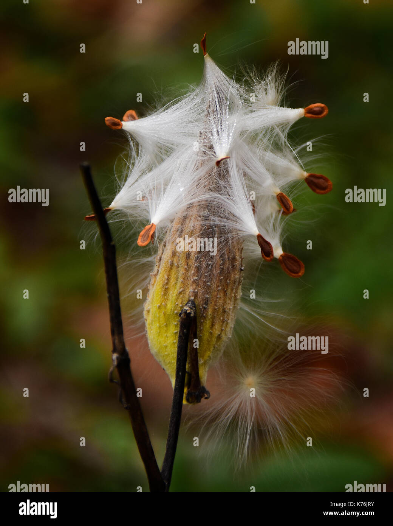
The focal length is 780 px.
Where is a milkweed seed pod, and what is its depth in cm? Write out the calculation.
Position in the image: (211, 203)
Endpoints: (184, 400), (234, 80)
Size in pixels = √((234 - 184)² + (400 - 80)²) = 324 px
Real size ≈ 9.7 cm
Depth = focal length × real size / size in pixels = 780 × 9.7 / 324 = 23.4 cm
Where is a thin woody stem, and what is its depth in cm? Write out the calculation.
Position in the image: (119, 342)
Endpoints: (85, 163), (154, 489)
Size in pixels = √((154 - 85)² + (489 - 163)²) = 333 px
Real size ≈ 8.6 cm
Depth = focal length × real size / size in pixels = 780 × 8.6 / 333 = 20.1 cm
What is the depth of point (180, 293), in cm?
22.2
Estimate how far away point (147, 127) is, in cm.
24.2
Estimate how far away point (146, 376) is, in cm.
28.4
